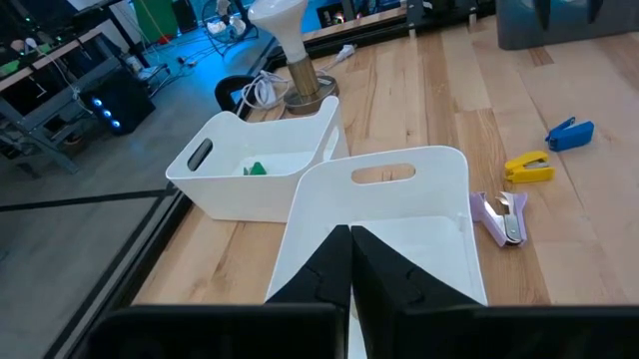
**Question:** depth from camera for pixel x=547, y=127
Use metres.
**Answer:** approximately 0.35 m

**Question:** From this vantage point, how far off is pixel x=195, y=88, in metres?
**Answer:** approximately 3.48 m

**Question:** Who is nearer to the camera, pixel x=147, y=250 or pixel x=65, y=80?
**Answer:** pixel x=147, y=250

**Question:** What's the distance from my viewpoint to pixel x=212, y=57, in metres?
**Answer:** approximately 3.98 m

**Question:** Which lies at a shorter distance from the camera: pixel x=92, y=23 or pixel x=381, y=188?
**Answer:** pixel x=381, y=188

**Question:** Not the pixel distance, the real one: how far is pixel x=65, y=80 from pixel x=195, y=88, in metres?
**Answer:** approximately 1.13 m

